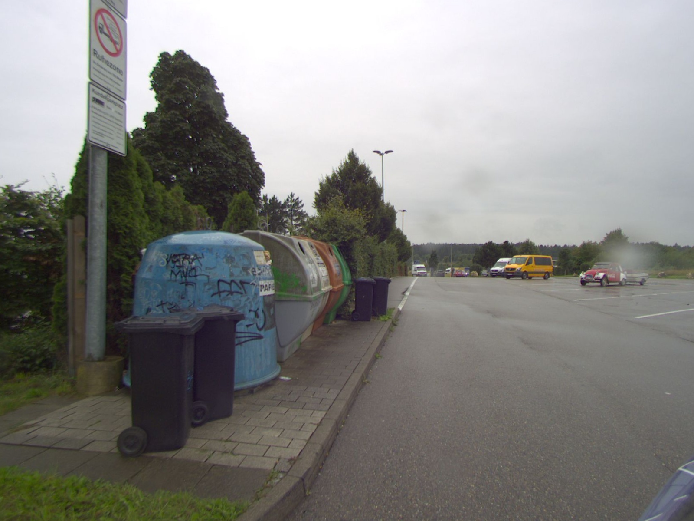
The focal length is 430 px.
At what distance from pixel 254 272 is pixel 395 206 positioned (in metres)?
25.1

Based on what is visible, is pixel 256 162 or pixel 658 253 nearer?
pixel 256 162

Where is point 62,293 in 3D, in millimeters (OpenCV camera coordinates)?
(-3253, 361, 4923)

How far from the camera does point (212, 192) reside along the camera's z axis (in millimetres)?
12088

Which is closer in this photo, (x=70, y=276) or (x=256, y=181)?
(x=70, y=276)

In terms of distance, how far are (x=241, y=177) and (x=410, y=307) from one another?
6109 millimetres

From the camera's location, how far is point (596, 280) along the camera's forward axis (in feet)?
89.0

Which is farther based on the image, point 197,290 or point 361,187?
point 361,187

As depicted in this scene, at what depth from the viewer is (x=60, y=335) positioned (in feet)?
16.4

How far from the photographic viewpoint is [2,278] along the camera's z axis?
20.3 ft

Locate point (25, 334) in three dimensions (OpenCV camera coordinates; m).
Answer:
(-4.89, 1.08, 6.56)

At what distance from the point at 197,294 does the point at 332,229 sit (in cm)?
622

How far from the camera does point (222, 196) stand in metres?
11.8

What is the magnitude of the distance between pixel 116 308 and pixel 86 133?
2034 millimetres

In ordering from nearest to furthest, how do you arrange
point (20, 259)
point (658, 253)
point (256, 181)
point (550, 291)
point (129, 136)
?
point (129, 136), point (20, 259), point (256, 181), point (550, 291), point (658, 253)

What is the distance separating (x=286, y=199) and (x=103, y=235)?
60135mm

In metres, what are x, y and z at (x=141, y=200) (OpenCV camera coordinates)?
(-2.58, -0.72, 5.37)

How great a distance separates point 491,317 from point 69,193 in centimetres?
952

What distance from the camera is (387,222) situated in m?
27.6

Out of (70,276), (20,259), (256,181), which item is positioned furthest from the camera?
(256,181)

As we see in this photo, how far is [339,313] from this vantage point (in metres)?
9.91

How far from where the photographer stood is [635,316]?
1131cm

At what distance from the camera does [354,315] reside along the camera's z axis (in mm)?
9374
